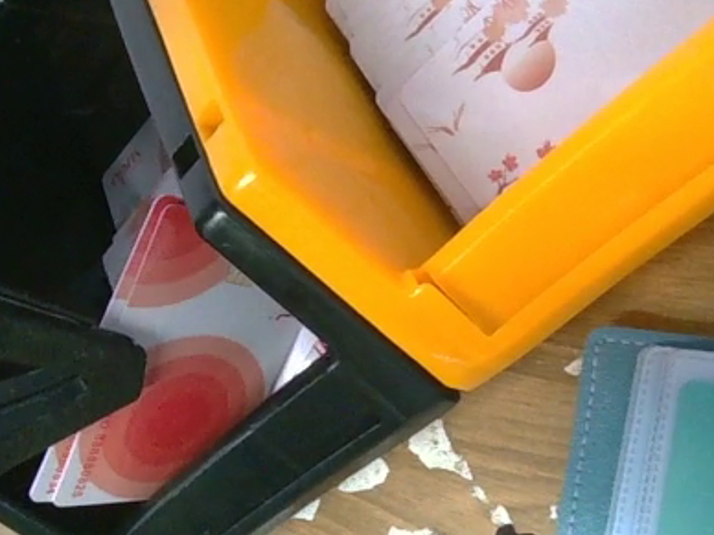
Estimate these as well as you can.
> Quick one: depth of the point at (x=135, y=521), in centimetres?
About 19.1 centimetres.
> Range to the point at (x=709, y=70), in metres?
About 0.122 metres.
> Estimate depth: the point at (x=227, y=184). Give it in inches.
About 5.4 inches.
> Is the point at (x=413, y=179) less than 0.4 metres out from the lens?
Yes.
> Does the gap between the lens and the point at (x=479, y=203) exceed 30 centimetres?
No.
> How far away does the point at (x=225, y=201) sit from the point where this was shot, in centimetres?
About 14.0 centimetres.
